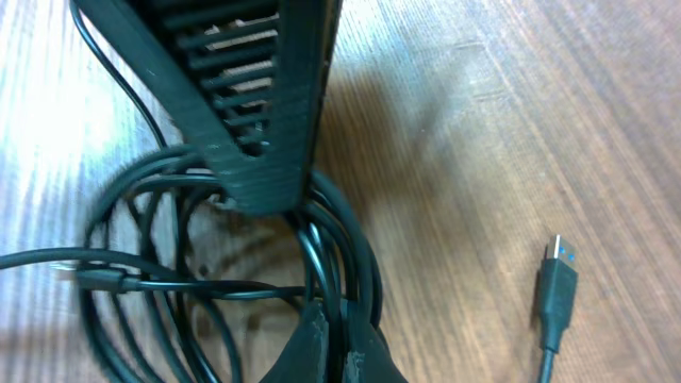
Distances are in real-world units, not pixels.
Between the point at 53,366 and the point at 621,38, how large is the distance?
33.2 centimetres

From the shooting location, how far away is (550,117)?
0.182 metres

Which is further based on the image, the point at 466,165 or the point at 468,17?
the point at 468,17

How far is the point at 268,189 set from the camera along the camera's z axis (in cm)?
8.7

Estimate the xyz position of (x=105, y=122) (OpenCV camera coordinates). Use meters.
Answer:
(-0.119, -0.035, 0.176)

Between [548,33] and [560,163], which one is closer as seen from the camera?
[560,163]

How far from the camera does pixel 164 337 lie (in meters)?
0.137

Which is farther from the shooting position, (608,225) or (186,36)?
(608,225)

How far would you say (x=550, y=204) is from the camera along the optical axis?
165 millimetres

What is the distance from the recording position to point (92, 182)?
16.4cm

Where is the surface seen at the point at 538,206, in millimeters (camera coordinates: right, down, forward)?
(97, 8, 164)

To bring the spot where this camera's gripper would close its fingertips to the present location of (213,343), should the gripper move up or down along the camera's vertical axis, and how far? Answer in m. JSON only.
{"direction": "down", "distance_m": 0.027}

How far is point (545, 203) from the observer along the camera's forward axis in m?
0.165

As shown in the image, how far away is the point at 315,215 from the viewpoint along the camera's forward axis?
0.340 feet

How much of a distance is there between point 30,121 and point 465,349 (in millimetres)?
235

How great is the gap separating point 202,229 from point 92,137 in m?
0.078

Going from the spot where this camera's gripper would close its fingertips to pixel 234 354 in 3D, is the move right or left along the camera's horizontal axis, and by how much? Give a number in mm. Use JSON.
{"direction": "left", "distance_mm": 41}

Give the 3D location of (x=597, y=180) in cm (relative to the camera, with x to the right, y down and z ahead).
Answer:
(13.0, -0.5, 17.0)

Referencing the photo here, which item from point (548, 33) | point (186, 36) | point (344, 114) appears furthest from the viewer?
point (548, 33)

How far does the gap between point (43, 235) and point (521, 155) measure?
23.1 centimetres

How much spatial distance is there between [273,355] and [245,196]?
0.083 metres

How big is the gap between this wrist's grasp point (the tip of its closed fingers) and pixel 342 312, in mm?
8

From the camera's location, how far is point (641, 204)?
6.53 inches

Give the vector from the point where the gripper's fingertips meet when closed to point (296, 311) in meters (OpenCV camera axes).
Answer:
(-0.017, 0.016, 0.051)

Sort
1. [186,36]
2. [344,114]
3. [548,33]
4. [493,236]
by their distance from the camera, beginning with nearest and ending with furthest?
[186,36], [493,236], [344,114], [548,33]

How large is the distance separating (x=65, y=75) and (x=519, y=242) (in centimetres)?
24.9

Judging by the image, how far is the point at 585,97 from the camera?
7.40 inches
